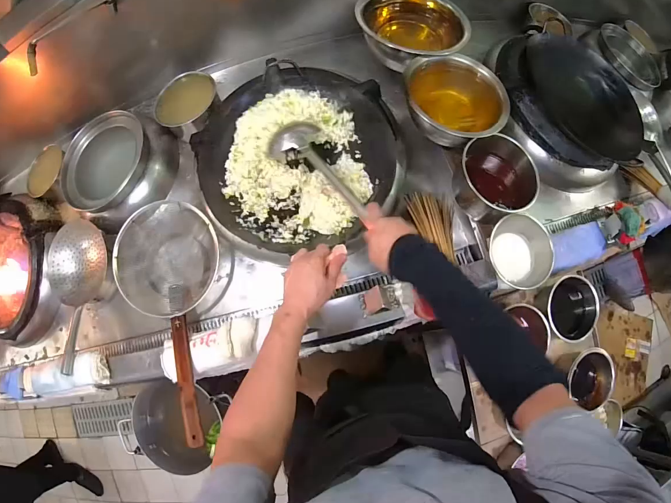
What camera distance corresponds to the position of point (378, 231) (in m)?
0.56

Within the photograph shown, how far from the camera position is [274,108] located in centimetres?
80.2

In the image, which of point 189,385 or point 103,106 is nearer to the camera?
point 189,385

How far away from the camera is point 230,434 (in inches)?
15.79

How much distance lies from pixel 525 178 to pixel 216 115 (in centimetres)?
76.1

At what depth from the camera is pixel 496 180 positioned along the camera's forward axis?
818 mm

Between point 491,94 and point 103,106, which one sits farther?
point 103,106

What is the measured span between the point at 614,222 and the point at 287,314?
0.88 metres

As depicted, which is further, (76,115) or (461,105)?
(76,115)

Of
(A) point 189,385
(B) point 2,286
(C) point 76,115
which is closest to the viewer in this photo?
(A) point 189,385

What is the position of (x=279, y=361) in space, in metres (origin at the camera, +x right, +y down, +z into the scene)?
(-0.081, 0.161, 0.502)

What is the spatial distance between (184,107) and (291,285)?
2.105ft

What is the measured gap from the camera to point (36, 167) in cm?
85.0

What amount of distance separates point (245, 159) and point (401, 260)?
50.0cm

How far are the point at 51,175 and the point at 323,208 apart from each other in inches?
35.56

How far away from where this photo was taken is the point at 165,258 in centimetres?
88.1

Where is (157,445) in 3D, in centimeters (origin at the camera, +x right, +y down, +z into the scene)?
(-54.5, 60.0, 88.6)

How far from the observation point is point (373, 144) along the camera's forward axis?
31.13 inches

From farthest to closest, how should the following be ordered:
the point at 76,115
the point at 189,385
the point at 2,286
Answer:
the point at 76,115
the point at 2,286
the point at 189,385

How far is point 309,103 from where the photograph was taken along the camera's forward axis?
0.81 m

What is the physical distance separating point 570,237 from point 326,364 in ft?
3.87

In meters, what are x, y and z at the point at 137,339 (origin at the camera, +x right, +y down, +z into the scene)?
(-0.523, 0.231, 0.821)

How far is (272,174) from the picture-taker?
0.84m
